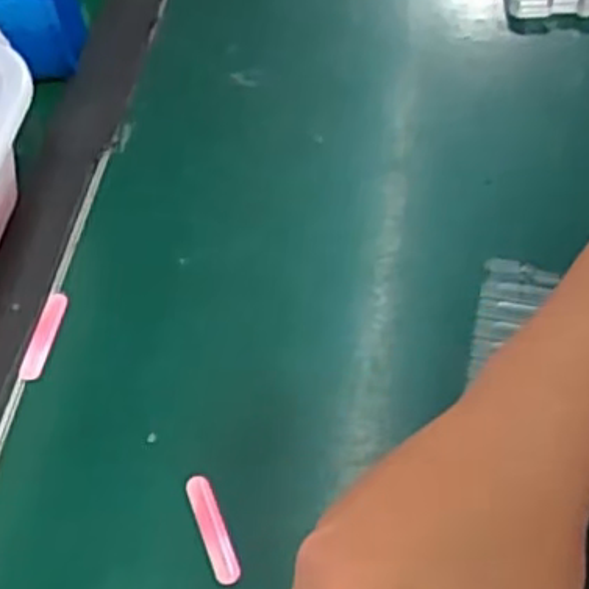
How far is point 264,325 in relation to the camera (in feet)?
1.501

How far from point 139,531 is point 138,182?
211mm

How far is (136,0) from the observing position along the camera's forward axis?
2.040ft

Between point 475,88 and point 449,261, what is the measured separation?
136mm

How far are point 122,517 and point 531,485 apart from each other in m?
0.195

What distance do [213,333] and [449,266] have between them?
0.413 feet

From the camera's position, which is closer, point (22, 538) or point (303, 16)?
point (22, 538)

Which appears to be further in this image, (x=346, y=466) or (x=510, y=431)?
(x=346, y=466)

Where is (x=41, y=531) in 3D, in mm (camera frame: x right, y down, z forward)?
(-110, 104, 394)

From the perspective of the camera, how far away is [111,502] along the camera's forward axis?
1.318ft

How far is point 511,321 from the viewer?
43.5 centimetres

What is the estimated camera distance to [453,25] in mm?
590

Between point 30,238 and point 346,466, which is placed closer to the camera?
point 346,466

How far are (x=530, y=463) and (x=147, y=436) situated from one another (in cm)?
19.9

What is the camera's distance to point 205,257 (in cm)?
48.6

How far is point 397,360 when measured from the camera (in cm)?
43.8

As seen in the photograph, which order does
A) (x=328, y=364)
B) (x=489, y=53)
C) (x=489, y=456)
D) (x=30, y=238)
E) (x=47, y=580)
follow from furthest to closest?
(x=489, y=53) > (x=30, y=238) > (x=328, y=364) > (x=47, y=580) > (x=489, y=456)

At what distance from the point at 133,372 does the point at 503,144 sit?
246mm

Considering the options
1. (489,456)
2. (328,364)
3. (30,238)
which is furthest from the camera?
(30,238)

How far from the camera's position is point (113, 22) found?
24.15 inches

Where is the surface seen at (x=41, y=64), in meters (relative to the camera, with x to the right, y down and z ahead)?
(-0.158, -0.143, 0.575)

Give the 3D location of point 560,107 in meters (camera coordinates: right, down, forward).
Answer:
(0.156, -0.110, 0.540)

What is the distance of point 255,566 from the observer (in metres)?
0.380
